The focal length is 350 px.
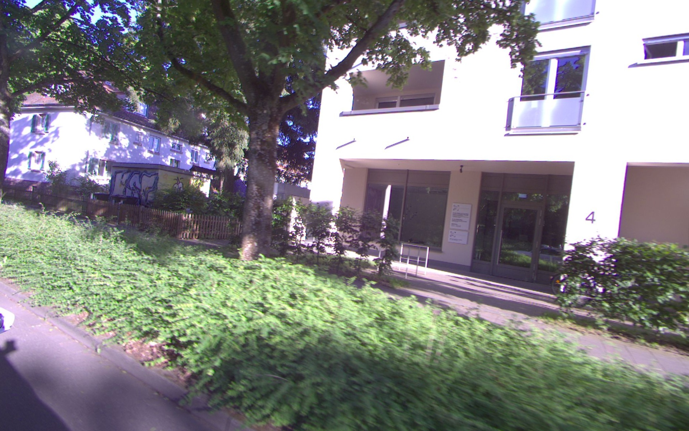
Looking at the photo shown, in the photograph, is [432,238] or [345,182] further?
[432,238]

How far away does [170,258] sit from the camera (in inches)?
208

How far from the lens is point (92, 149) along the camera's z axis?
26.1 m

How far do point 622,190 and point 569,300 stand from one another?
4.79m

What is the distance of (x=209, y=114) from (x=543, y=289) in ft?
33.5

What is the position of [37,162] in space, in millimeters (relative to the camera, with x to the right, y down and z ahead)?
(-24053, -4703, 27595)

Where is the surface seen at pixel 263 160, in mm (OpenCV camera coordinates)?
(-1095, -830, 4681)

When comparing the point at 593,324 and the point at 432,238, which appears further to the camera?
the point at 432,238

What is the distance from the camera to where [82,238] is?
6.63 metres

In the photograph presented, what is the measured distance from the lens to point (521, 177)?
12.5m

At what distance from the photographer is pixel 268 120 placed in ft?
15.5

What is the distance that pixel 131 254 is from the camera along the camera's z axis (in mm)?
5335

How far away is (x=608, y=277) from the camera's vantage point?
235 inches

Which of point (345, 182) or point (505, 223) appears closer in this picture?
point (505, 223)

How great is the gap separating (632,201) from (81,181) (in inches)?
1219

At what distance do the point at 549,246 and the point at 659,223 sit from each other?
2.89 meters

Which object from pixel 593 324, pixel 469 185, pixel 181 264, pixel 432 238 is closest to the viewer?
pixel 181 264

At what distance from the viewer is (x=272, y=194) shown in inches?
189

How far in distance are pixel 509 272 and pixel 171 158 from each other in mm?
30146

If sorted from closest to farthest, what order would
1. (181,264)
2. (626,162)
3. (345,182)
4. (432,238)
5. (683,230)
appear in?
(181,264), (626,162), (683,230), (345,182), (432,238)

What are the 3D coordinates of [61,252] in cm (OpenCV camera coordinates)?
(-452, 42, 563)

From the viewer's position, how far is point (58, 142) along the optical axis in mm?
26186

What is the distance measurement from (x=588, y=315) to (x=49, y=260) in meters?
9.94
